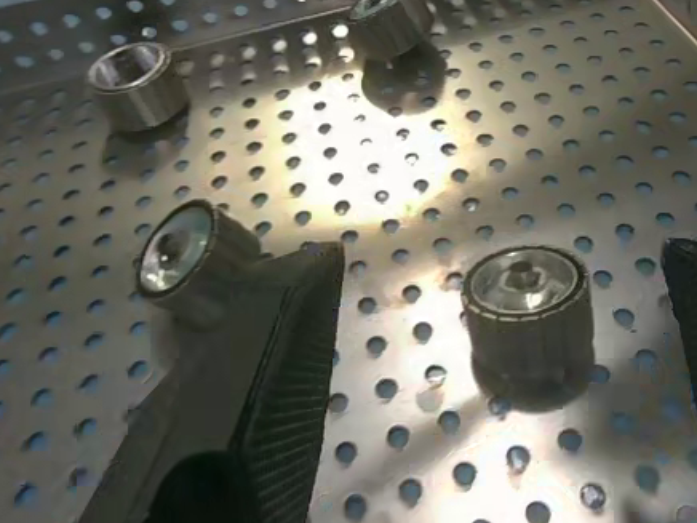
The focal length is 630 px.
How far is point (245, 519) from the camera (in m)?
0.062
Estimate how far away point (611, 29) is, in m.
0.283
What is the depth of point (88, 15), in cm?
29.4
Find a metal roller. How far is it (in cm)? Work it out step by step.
Location: (138, 88)
Endpoints: (98, 103), (176, 71)
Span in pixels = sqrt((176 - 98)**2 + (103 - 71)**2) = 84 px
True span ~ 3.5 cm
Depth = focal length * true span / span in pixels = 630 * 3.5 / 84 = 26.2 cm
